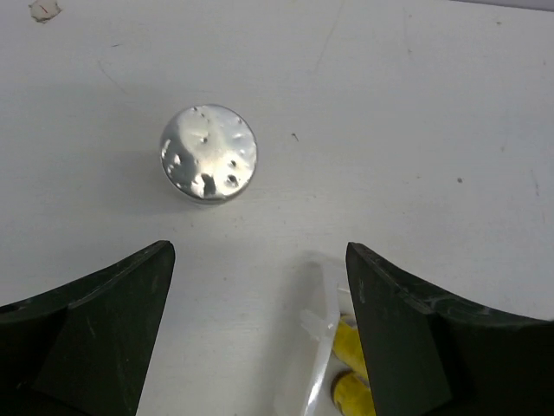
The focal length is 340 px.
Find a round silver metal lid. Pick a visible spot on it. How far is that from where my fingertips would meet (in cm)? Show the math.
Where the fingertips would meet: pixel (258, 249), depth ~ 14.9 cm
Round silver metal lid: pixel (209, 149), depth ~ 19.9 cm
Ahead = object depth - fingertip depth = 19.9 - 14.9 = 5.0 cm
Right of the fingertips ~ -3.0 cm
Down from the fingertips ~ -5.3 cm
Distance = sqrt(ahead**2 + right**2 + down**2) = sqrt(5.0**2 + (-3.0)**2 + (-5.3)**2) = 7.9 cm
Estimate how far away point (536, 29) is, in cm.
42.7
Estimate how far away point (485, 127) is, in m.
0.409
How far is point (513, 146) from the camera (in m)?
0.416
